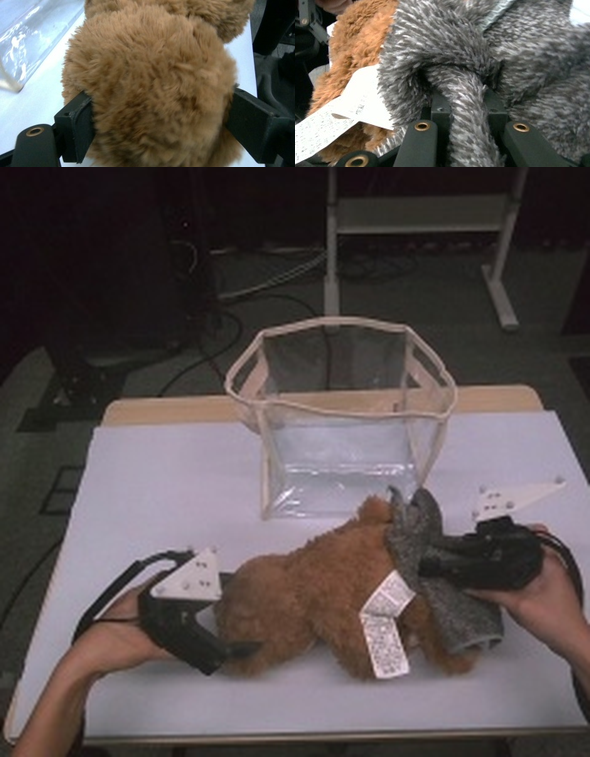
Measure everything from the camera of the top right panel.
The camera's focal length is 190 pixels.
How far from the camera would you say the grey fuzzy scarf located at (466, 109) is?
Approximately 7.8 cm.
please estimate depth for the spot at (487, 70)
The spot at (487, 70) sits about 9.5 cm away.
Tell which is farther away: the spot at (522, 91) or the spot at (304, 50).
It's the spot at (304, 50).
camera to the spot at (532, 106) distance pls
It's 9.8 cm away.
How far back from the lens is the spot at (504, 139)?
Approximately 7.1 cm.
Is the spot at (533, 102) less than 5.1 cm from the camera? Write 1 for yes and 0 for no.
0
